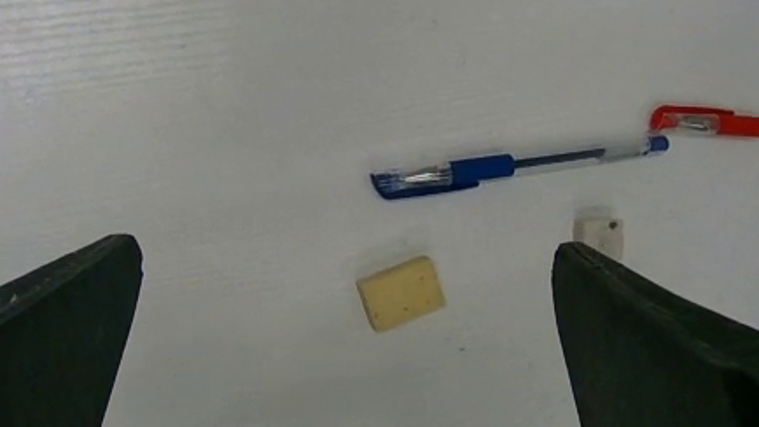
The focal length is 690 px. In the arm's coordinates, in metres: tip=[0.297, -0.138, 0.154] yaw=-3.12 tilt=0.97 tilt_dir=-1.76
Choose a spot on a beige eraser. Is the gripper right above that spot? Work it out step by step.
Beige eraser: at (403, 293)
Spot straight below the gripper: (256, 231)
Gap right in the picture ≈ 0.059 m
Gap up in the picture ≈ -0.025 m
Picture right, in the arm's axes = (cos(yaw), sin(yaw)) = (cos(-3.12), sin(-3.12)) = (-1.000, -0.022)
Picture up, in the arm's axes = (-sin(yaw), cos(yaw)) = (0.022, -1.000)
Move = gap right × picture right + gap up × picture up = 0.059 × (-1.000, -0.022) + (-0.025) × (0.022, -1.000) = (-0.060, 0.024) m
New position = tip + move = (0.297, -0.138) + (-0.060, 0.024) = (0.237, -0.114) m
Distance to move = √((-0.060)² + 0.024²) = 0.065 m
Lined up (within 0.02 m)? 0.065 ≥ 0.02, so no
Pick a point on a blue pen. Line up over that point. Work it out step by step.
Blue pen: at (466, 172)
Spot straight below the gripper: (256, 231)
Gap right in the picture ≈ 0.089 m
Gap up in the picture ≈ 0.025 m
Picture right, in the arm's axes = (cos(yaw), sin(yaw)) = (cos(-3.12), sin(-3.12)) = (-1.000, -0.022)
Picture up, in the arm's axes = (-sin(yaw), cos(yaw)) = (0.022, -1.000)
Move = gap right × picture right + gap up × picture up = 0.089 × (-1.000, -0.022) + 0.025 × (0.022, -1.000) = (-0.088, -0.027) m
New position = tip + move = (0.297, -0.138) + (-0.088, -0.027) = (0.209, -0.165) m
Distance to move = √((-0.088)² + (-0.027)²) = 0.092 m
Already lined up (within 0.02 m)? 0.092 ≥ 0.02, so no
